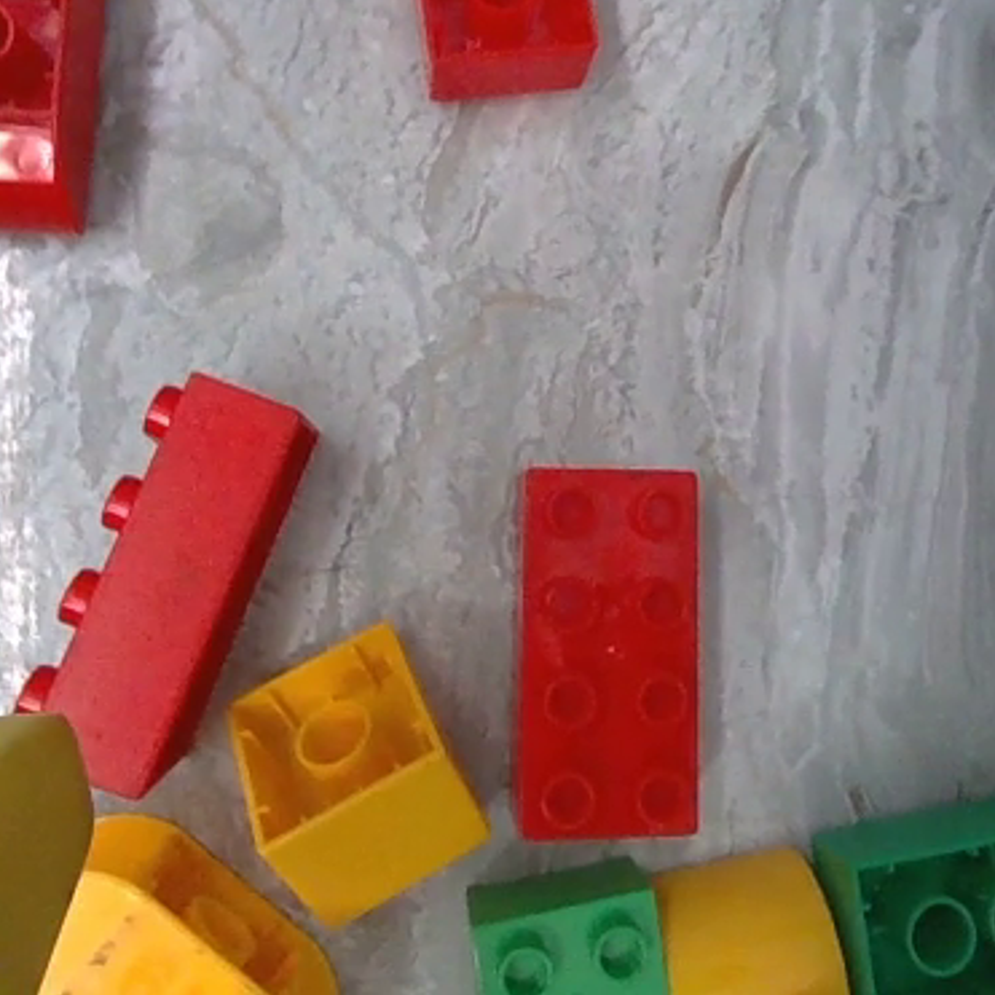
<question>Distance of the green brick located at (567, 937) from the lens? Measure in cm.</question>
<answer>Around 17.7 centimeters</answer>
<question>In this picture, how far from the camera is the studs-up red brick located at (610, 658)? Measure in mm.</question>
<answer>Around 183 millimeters</answer>
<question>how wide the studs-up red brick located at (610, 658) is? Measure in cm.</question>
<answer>Around 3.1 centimeters</answer>
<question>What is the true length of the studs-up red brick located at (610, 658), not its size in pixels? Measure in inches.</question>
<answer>Around 2.5 inches</answer>
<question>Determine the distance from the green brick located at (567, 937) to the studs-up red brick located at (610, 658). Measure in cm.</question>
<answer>Around 4.7 centimeters</answer>
